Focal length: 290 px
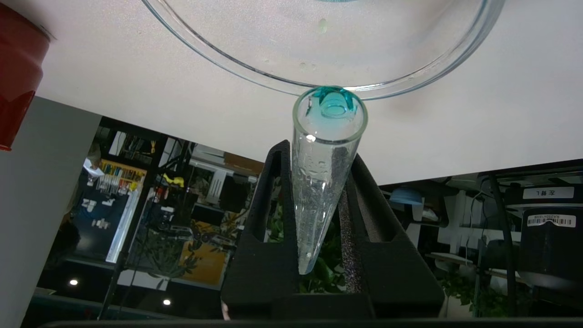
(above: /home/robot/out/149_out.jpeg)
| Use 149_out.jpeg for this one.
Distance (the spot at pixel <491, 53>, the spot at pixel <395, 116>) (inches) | 3 |
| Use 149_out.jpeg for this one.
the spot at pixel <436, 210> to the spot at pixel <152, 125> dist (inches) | 95 |
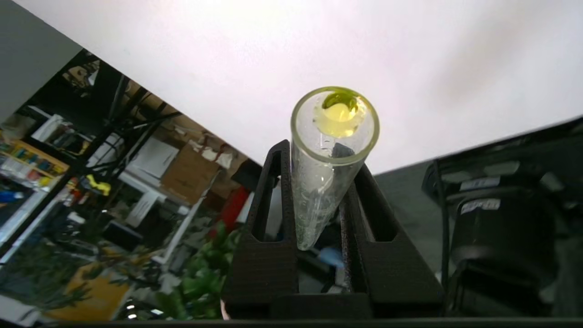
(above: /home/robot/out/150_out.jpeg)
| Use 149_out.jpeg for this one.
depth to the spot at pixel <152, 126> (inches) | 18 |
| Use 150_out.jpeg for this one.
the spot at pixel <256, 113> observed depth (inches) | 15 |
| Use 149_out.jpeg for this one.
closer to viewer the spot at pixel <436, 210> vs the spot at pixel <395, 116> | spot at pixel <395, 116> |
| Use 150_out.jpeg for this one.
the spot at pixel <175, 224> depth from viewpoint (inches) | 113 |
